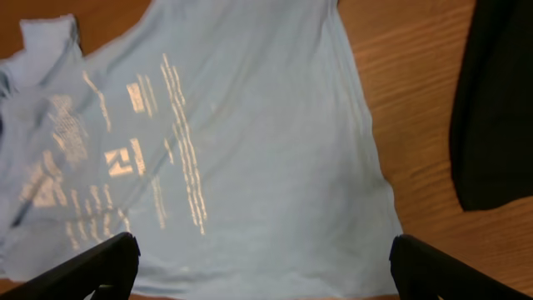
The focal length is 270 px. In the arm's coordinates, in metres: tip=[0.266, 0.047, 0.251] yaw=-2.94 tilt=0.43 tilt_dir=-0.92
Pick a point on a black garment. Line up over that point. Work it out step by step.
Black garment: pixel (491, 130)
Going straight down, the gripper lands at: (304, 168)
Offset right in the image: about 0.205 m
Offset up in the image: about 0.048 m
Image right, in the arm's axes = (cos(yaw), sin(yaw)) = (cos(-2.94), sin(-2.94)) = (-0.980, -0.200)
Image up, in the arm's axes = (-sin(yaw), cos(yaw)) = (0.200, -0.980)
Move = offset right * image right + offset up * image up = 0.205 * (-0.980, -0.200) + 0.048 * (0.200, -0.980) = (-0.191, -0.088) m
Goal = tip + move = (0.266, 0.047) + (-0.191, -0.088) = (0.075, -0.041) m
Distance to move = sqrt((-0.191)^2 + (-0.088)^2) = 0.210 m
Lined up to begin with (within 0.02 m)? 0.210 >= 0.02, so no
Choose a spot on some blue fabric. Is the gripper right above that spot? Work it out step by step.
Blue fabric: pixel (191, 142)
Going straight down, the gripper lands at: (304, 168)
Offset right in the image: about -0.157 m
Offset up in the image: about 0.031 m
Image right, in the arm's axes = (cos(yaw), sin(yaw)) = (cos(-2.94), sin(-2.94)) = (-0.980, -0.200)
Image up, in the arm's axes = (-sin(yaw), cos(yaw)) = (0.200, -0.980)
Move = offset right * image right + offset up * image up = -0.157 * (-0.980, -0.200) + 0.031 * (0.200, -0.980) = (0.160, 0.001) m
Goal = tip + move = (0.266, 0.047) + (0.160, 0.001) = (0.426, 0.048) m
Distance to move = sqrt(0.160^2 + 0.001^2) = 0.160 m
Lined up (within 0.02 m)? 0.160 >= 0.02, so no
